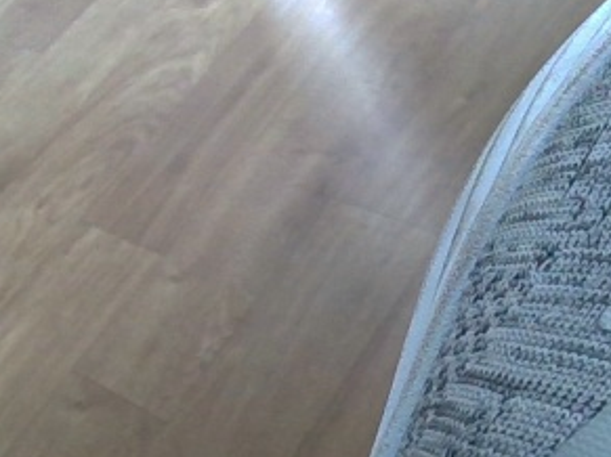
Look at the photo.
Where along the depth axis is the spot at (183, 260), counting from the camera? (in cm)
about 76 centimetres
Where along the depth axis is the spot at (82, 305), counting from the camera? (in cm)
about 75 centimetres
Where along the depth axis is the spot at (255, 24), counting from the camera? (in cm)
about 93 centimetres
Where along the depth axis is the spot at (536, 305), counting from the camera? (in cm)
about 10 centimetres
